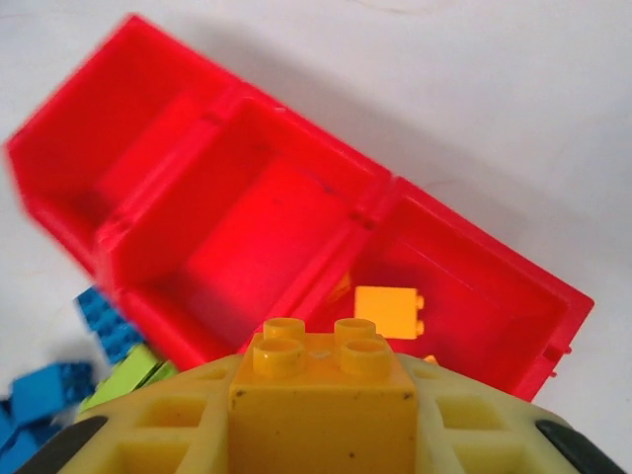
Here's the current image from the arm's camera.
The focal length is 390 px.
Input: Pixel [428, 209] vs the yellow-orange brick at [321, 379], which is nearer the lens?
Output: yellow-orange brick at [321, 379]
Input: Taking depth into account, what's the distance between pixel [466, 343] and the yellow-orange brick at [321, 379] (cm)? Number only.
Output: 22.9
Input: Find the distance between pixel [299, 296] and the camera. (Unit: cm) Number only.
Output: 21.3
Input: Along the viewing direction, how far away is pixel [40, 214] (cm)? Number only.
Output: 30.0
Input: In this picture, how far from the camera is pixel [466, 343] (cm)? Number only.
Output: 26.4
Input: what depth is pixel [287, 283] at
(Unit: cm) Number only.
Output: 29.4
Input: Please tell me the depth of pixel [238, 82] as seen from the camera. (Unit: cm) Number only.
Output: 25.8
